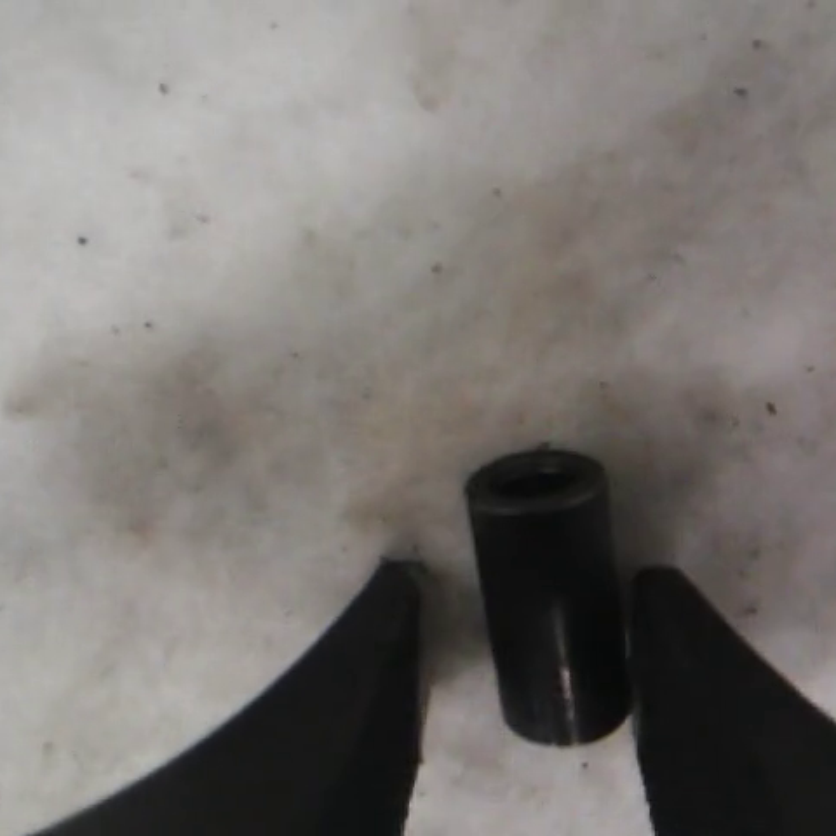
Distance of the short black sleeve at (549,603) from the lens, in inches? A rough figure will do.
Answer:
About 4 in.
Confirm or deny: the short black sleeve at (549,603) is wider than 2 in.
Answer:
No
